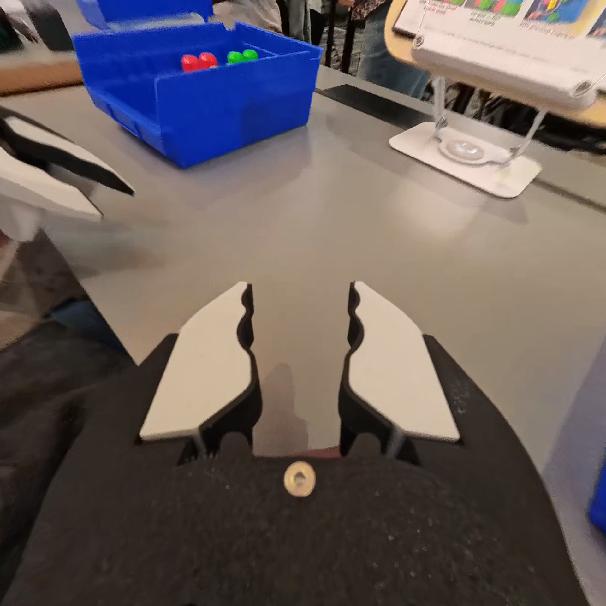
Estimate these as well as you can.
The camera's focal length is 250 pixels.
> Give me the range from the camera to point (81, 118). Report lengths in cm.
42.5 cm
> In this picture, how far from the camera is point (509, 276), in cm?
28.3 cm
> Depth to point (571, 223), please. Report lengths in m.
0.351 m
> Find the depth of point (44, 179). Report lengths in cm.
17.7 cm
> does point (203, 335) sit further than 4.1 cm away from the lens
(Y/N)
Y
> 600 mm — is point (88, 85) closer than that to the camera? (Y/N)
Y
